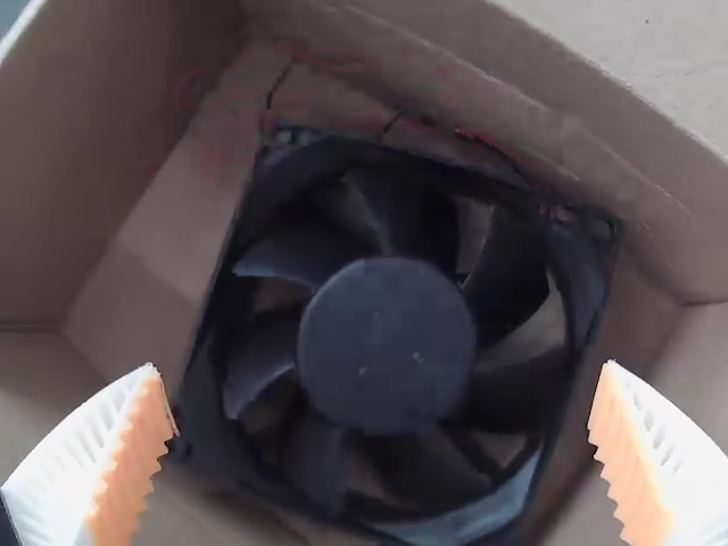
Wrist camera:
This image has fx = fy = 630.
proximity winner the surface at x=408, y=141 vs the surface at x=361, y=165 - the surface at x=361, y=165
camera range to the surface at x=683, y=481 - 9 centimetres
range to the surface at x=317, y=262 - 17 centimetres
the surface at x=305, y=208 camera distance - 17 centimetres
the surface at x=85, y=347 depth value - 21 centimetres
camera range to the surface at x=88, y=50 - 14 centimetres
distance the surface at x=361, y=165 to the surface at x=408, y=141 - 4 centimetres
